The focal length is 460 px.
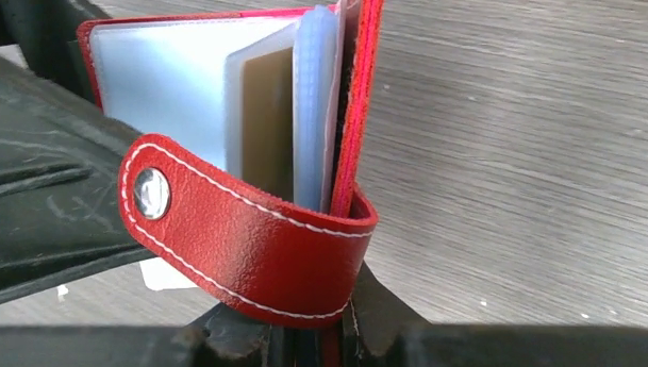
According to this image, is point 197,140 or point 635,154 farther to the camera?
point 635,154

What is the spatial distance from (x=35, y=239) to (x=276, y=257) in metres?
0.064

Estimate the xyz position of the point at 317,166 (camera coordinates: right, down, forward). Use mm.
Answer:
(-1, -3, 88)

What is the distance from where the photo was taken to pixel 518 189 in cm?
22.1

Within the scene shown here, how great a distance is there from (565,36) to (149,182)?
0.205 meters

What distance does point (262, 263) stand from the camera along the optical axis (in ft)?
0.247

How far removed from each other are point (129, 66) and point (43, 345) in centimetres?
13.1

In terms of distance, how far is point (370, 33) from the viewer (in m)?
0.087

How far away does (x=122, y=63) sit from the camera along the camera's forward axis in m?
0.147

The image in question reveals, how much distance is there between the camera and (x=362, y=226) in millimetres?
79

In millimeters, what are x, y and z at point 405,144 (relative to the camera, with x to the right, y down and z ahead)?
(43, -21, 243)

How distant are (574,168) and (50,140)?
20.8 cm

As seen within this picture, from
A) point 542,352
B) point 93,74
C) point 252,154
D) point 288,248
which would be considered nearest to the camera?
point 542,352

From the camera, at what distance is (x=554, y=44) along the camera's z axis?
216 mm

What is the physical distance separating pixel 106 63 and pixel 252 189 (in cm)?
10.0

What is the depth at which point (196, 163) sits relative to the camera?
7.9cm

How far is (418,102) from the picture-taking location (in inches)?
9.46

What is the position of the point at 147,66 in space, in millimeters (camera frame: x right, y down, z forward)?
(-56, -37, 147)

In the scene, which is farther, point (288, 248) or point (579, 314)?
point (579, 314)

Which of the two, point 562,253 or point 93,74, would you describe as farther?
point 562,253

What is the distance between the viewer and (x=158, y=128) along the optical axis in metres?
0.152

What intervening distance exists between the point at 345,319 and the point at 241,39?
0.316 feet

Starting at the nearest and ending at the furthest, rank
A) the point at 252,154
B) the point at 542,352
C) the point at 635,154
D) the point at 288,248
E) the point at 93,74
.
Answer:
the point at 542,352 < the point at 288,248 < the point at 252,154 < the point at 93,74 < the point at 635,154
